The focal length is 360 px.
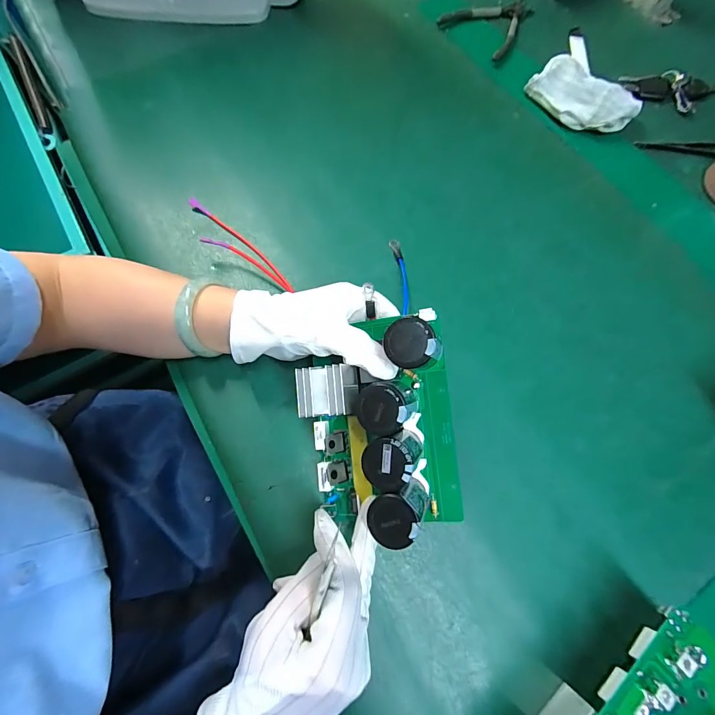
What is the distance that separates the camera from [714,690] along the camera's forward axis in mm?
226

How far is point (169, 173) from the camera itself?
1.486 feet

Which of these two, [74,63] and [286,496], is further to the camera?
[74,63]

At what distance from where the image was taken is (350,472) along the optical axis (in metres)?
0.295

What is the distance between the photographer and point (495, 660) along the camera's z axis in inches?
10.86

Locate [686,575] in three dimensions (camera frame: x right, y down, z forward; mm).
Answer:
(267, 177, 295)

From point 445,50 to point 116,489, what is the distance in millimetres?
661

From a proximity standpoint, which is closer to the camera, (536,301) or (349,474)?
(349,474)

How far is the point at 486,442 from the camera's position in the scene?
1.080ft

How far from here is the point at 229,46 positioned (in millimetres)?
516

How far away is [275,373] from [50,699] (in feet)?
0.842

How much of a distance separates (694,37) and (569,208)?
40.0cm

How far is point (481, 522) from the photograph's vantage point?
308 millimetres

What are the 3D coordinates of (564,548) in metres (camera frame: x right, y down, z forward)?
(0.171, 0.158, 0.300)

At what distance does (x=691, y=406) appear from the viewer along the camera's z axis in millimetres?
344

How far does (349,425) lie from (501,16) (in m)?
0.637

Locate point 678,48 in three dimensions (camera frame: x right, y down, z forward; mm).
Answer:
(474, -456, 537)

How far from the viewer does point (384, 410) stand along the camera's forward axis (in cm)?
24.0

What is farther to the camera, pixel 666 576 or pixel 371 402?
pixel 666 576

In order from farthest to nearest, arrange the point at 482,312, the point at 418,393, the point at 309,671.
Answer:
the point at 482,312 > the point at 418,393 > the point at 309,671

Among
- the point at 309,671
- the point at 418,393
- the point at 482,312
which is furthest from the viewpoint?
the point at 482,312

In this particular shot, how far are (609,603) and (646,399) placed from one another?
0.594 ft

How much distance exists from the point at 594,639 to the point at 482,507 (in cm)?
12.0
